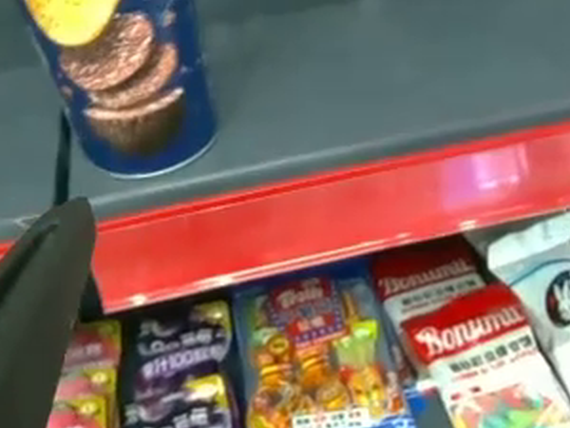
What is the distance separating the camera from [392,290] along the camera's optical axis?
0.713 meters

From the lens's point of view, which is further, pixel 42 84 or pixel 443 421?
pixel 443 421

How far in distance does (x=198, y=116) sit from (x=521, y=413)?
0.482 metres

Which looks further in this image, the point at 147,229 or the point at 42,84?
the point at 42,84

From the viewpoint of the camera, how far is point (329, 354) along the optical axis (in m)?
0.642

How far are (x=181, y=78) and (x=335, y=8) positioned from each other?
0.154 meters

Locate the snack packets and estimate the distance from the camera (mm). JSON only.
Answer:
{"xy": [312, 371], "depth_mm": 631}

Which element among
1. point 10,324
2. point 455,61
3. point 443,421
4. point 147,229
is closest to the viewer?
point 10,324

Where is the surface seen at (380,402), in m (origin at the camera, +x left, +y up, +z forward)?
(-0.095, -0.186, 0.603)

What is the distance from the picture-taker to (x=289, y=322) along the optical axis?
67.0 cm

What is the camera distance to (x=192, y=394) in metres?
0.643

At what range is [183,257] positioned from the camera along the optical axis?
0.274 meters

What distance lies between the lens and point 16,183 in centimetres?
29.0

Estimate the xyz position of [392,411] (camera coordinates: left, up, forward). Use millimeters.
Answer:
(-106, -194, 596)

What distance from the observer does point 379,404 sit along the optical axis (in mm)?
602

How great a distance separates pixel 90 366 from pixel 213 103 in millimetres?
473

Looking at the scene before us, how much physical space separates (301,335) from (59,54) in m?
0.469

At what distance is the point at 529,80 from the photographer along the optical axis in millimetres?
304
